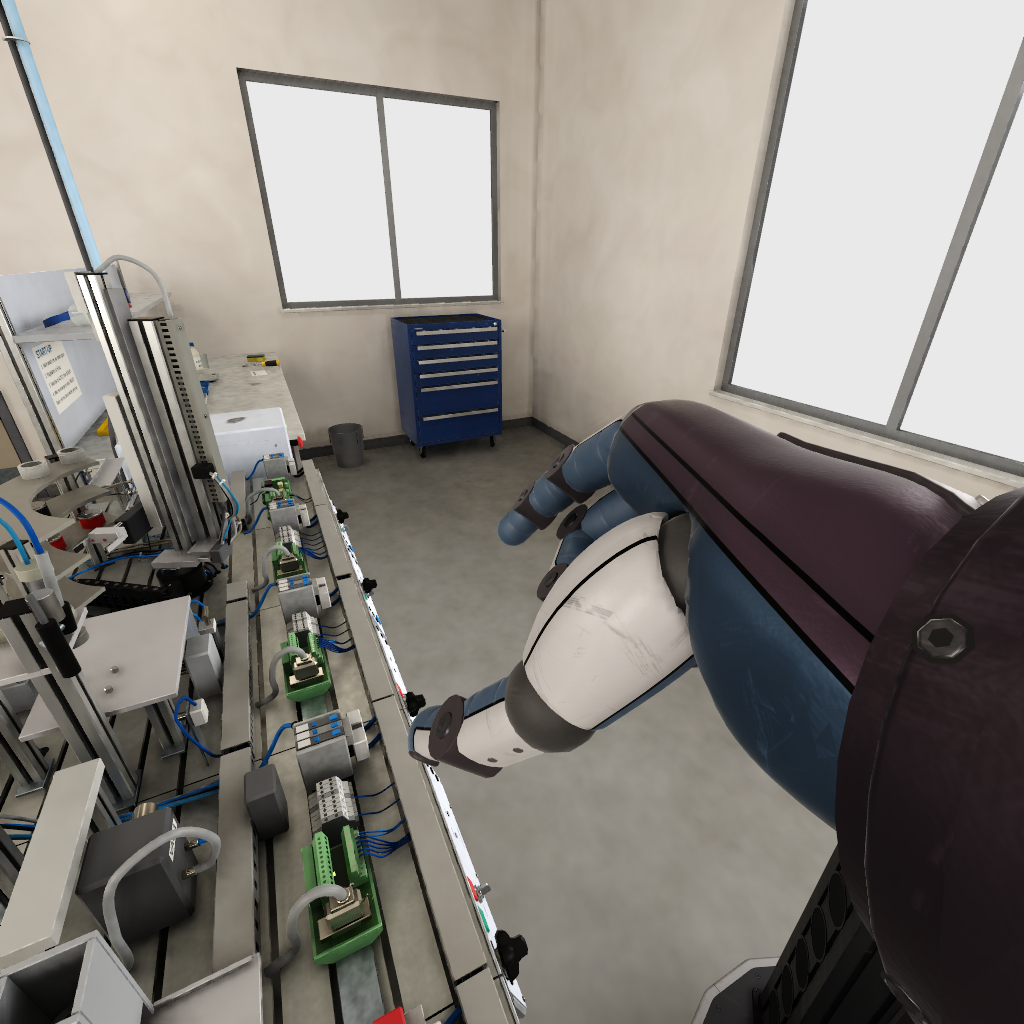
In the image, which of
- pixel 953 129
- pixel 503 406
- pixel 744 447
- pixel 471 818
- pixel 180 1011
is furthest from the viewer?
pixel 503 406

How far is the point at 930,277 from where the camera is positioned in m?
1.76

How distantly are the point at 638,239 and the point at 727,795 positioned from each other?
279.1 cm

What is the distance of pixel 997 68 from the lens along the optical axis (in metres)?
1.51

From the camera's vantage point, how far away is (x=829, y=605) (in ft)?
0.17

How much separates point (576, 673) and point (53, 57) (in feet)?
13.19

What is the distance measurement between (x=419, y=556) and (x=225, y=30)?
3016 millimetres

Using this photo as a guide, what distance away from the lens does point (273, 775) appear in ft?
1.90

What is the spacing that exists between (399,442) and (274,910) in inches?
147.12

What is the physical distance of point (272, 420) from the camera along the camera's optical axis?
1.59 metres

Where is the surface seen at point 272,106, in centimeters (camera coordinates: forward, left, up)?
(296.9, 141.4, 239.3)

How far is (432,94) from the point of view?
3.26 metres

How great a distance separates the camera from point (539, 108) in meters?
3.51

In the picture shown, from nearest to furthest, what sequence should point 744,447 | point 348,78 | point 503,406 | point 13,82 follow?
point 744,447 → point 13,82 → point 348,78 → point 503,406

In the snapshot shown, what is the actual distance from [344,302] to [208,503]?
298.4cm

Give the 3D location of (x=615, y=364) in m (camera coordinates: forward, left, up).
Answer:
(3.311, -0.681, 0.971)

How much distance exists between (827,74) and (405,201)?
8.282ft

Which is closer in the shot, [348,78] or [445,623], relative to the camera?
[445,623]

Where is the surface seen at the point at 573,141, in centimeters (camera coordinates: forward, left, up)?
(324.8, -39.7, 239.2)

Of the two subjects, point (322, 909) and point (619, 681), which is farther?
point (322, 909)

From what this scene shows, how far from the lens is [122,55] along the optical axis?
8.478 ft

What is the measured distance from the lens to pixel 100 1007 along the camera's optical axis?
340 millimetres

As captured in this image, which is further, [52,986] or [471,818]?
[471,818]
